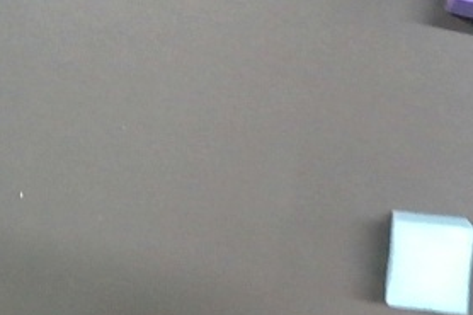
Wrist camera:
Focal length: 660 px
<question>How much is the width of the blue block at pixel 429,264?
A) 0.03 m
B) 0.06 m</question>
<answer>B</answer>
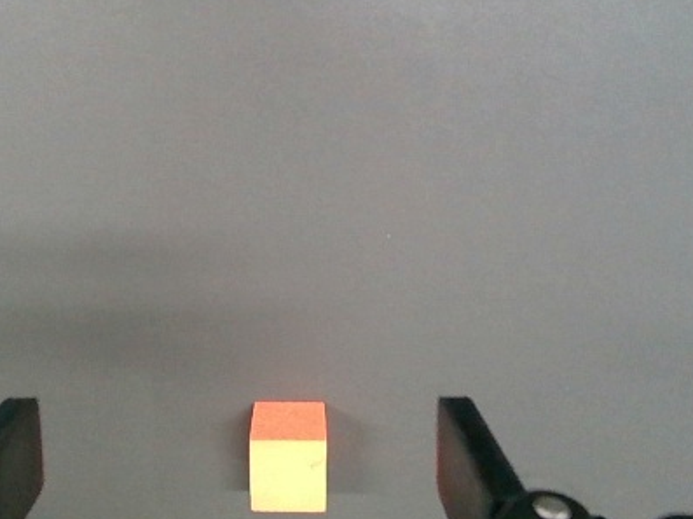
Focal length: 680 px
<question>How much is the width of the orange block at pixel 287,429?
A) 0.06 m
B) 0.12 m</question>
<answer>A</answer>
